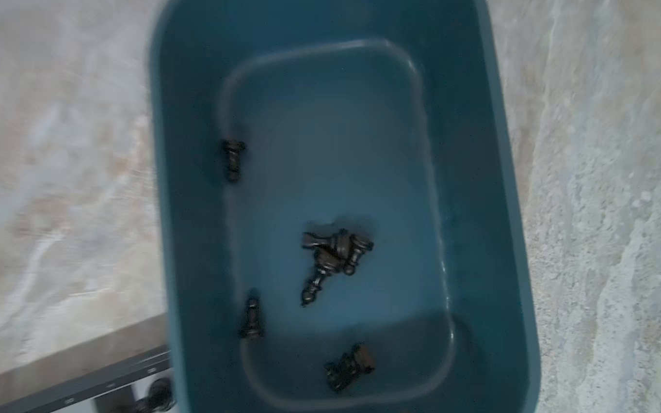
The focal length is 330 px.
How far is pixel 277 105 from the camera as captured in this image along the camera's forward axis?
224 mm

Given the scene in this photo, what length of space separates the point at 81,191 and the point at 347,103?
0.624 feet

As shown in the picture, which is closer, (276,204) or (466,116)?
(466,116)

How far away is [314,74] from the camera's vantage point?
227mm

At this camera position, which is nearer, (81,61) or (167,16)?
(167,16)

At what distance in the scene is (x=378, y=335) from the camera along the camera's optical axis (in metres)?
0.199

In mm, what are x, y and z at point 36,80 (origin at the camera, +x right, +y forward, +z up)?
(-210, 233, 83)

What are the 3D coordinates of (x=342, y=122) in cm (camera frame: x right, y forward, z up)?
(0.7, 22.2, 5.0)

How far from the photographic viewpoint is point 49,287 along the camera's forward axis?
20.9cm

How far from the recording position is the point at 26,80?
9.17 inches

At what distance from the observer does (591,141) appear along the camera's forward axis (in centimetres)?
22.2

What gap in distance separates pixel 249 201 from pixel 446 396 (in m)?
0.164

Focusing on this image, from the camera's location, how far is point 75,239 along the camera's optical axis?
0.215 m

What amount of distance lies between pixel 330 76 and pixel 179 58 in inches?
3.62

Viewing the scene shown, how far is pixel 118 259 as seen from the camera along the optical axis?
21.2 centimetres

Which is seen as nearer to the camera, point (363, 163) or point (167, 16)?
point (167, 16)

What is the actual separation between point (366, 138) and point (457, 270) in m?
0.095

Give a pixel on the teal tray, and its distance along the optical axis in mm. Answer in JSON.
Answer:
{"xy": [483, 185], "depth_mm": 162}
